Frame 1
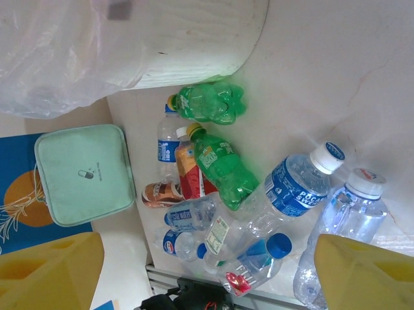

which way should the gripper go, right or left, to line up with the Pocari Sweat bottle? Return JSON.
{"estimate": "right"}
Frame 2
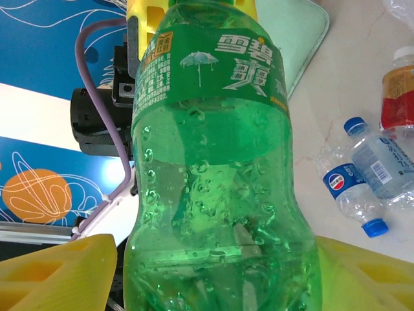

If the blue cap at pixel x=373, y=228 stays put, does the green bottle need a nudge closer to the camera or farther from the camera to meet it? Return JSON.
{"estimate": "farther"}
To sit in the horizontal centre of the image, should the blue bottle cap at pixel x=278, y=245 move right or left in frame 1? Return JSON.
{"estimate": "left"}
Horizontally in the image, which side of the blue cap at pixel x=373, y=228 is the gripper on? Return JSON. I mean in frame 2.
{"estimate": "left"}
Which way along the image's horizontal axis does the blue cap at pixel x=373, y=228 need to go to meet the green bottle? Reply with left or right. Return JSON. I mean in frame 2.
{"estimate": "left"}
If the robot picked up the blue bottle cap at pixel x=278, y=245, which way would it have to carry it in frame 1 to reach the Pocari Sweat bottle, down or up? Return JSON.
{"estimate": "up"}
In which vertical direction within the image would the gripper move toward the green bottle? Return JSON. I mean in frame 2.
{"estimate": "up"}
